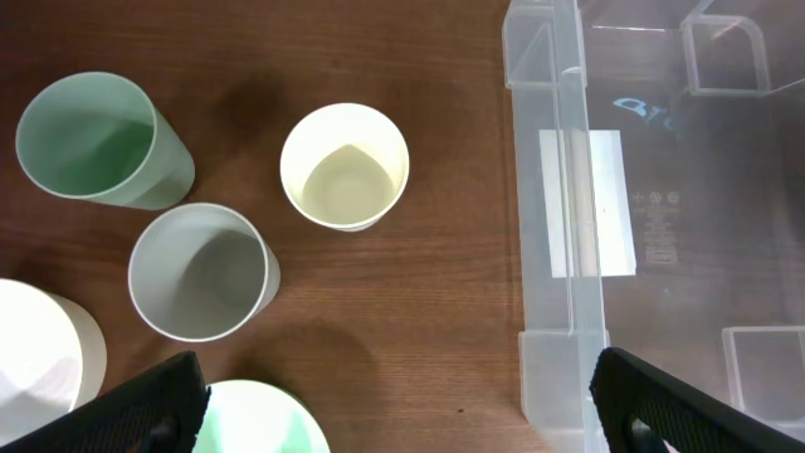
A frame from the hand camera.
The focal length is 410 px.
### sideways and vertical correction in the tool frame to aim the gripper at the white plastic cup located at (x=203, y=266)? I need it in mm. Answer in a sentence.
To center the white plastic cup located at (x=203, y=266) on the tool axis, the gripper moves 146 millimeters left and 84 millimeters down.

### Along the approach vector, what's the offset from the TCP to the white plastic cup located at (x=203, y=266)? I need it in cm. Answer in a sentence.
The gripper's remaining advance to be level with the white plastic cup located at (x=203, y=266) is 18.4 centimeters.

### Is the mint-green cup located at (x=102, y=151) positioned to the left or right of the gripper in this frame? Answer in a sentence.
Relative to my fingers, the mint-green cup located at (x=102, y=151) is on my left.

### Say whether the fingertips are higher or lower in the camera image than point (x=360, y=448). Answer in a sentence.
The fingertips are higher in the camera image.

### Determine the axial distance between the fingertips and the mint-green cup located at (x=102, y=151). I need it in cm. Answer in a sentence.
The along-axis distance from the fingertips to the mint-green cup located at (x=102, y=151) works out to 21.3 centimeters.

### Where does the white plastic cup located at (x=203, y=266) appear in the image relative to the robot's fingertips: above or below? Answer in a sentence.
In the image, the white plastic cup located at (x=203, y=266) is above the robot's fingertips.

